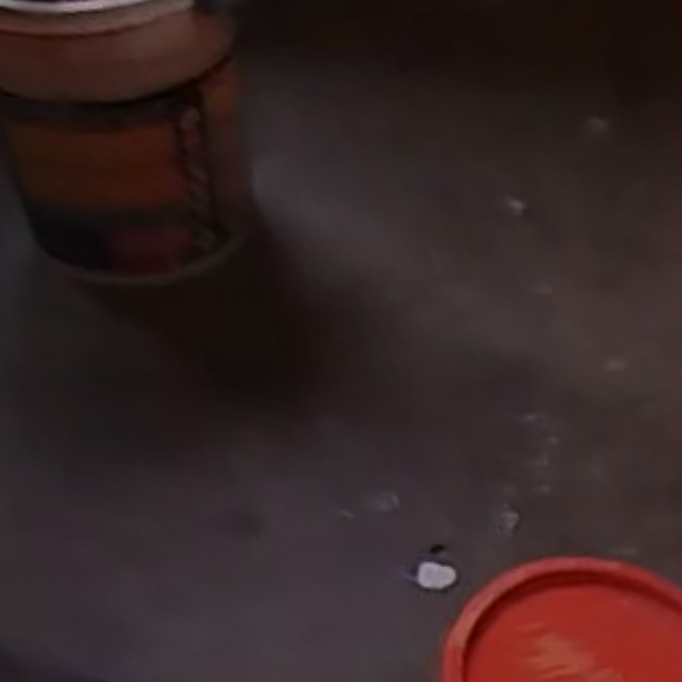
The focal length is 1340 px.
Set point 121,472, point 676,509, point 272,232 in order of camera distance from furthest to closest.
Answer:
1. point 272,232
2. point 121,472
3. point 676,509

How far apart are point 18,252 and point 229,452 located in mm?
358

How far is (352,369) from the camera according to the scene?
57.80 inches

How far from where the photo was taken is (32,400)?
4.843 feet

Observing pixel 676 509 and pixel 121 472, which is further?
pixel 121 472

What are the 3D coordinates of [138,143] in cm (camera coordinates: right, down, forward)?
(-20.8, -20.3, 143.6)

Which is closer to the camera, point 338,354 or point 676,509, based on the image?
point 676,509

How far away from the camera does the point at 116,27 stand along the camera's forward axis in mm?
1332

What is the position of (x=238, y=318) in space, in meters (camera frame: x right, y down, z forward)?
(-0.112, -0.024, 1.498)

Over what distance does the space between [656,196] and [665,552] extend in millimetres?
556

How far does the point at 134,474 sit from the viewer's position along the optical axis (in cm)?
141.7

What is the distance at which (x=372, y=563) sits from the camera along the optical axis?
4.126ft

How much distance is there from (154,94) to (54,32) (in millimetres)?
111

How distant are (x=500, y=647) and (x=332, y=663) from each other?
0.385m

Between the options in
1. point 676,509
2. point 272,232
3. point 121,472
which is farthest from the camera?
point 272,232

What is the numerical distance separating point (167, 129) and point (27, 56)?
15.3 centimetres

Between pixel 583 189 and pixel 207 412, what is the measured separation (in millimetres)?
560

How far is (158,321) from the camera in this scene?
1.507m

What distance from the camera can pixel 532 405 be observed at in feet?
4.419

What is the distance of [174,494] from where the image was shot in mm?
1376

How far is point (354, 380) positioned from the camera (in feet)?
4.803

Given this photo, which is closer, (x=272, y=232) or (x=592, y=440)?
(x=592, y=440)

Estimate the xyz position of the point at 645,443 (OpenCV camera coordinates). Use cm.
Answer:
(28.8, 9.6, 125.2)
